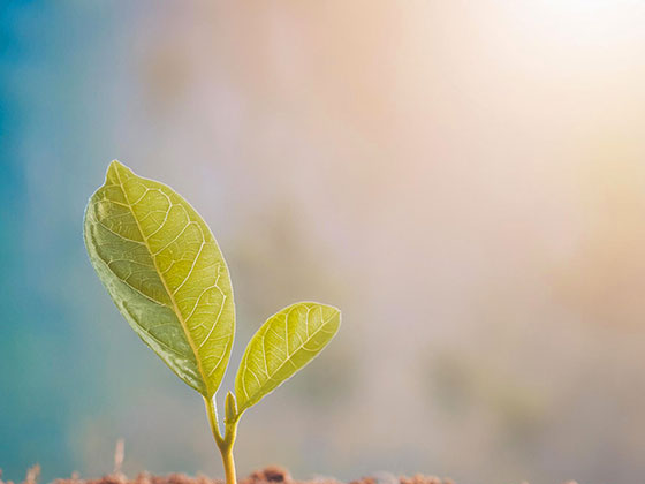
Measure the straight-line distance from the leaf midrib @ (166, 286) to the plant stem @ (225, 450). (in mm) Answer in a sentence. In the real scene, the leaf midrib @ (166, 286) and the plant stem @ (225, 450) are separated by 40 mm, point to point.
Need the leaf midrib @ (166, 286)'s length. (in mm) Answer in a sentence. Based on the photo, the length of the leaf midrib @ (166, 286) is estimated at 58 mm.
